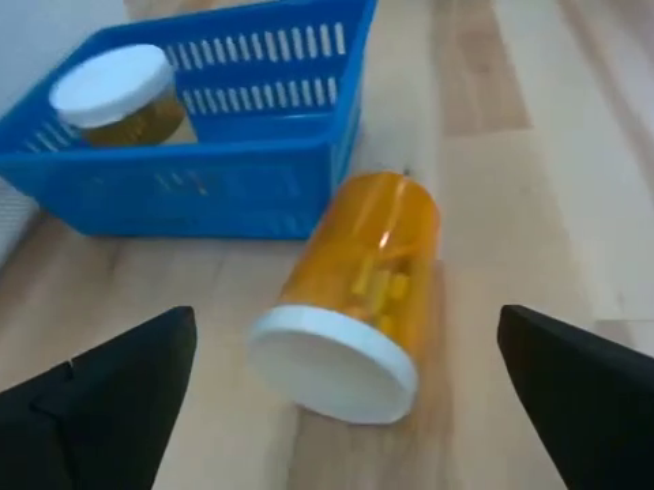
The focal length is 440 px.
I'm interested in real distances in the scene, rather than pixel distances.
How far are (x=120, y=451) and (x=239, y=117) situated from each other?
0.210 metres

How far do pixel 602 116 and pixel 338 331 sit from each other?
0.186 metres

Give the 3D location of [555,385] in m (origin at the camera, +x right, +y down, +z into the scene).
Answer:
(0.045, 0.028, 0.087)

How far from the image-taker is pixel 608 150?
0.197 meters

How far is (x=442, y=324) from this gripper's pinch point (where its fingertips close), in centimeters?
5.5

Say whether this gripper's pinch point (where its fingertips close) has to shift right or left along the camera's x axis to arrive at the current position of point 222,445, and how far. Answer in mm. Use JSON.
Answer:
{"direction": "left", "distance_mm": 40}

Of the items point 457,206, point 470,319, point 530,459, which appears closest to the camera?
point 530,459

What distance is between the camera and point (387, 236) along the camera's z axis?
13.0cm

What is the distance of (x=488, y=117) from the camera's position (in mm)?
226

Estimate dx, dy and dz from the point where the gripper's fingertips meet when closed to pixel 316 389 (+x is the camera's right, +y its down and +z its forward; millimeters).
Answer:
(-10, 21, 16)

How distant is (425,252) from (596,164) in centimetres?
10.7

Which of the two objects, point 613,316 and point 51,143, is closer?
point 613,316

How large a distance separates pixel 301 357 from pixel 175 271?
0.316 feet

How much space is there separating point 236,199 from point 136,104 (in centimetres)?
5.4

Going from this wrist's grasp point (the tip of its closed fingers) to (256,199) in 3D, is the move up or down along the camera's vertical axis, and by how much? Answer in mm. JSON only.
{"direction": "up", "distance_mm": 37}

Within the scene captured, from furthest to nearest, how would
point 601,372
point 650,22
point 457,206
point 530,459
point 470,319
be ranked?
point 650,22, point 457,206, point 470,319, point 530,459, point 601,372

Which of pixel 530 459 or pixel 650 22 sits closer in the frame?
pixel 530 459

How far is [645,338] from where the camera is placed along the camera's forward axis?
0.455 feet

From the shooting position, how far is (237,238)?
0.195 meters

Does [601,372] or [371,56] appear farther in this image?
[371,56]

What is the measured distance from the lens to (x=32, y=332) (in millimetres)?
180

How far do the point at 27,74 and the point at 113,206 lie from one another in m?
0.104

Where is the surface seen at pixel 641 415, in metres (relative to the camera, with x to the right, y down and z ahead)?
(0.048, 0.026, 0.068)

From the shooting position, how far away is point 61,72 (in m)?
0.203

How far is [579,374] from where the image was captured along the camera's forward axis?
80mm

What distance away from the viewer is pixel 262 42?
22.2cm

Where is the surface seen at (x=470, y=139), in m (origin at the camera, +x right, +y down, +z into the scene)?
(0.070, -0.051, 0.216)
